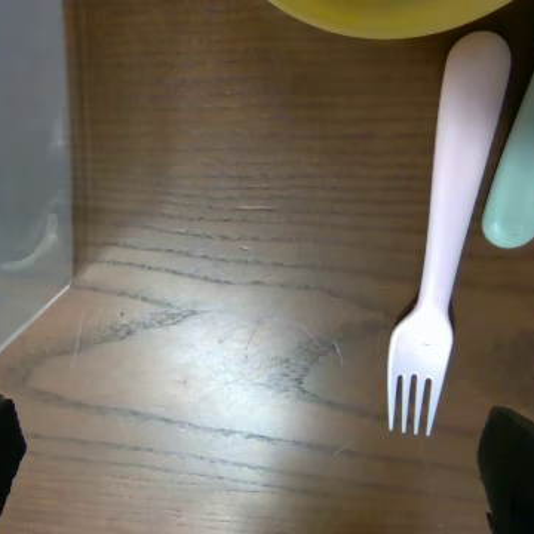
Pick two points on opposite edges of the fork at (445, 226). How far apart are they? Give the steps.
Real size ≈ 16.8 cm
Edges: (404, 432), (484, 31)
Size in the image = √((484 − 404)² + (432 − 31)²) = 409 px
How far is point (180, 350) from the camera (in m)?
0.23
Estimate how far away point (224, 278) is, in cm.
21.2
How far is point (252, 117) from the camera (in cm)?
19.0
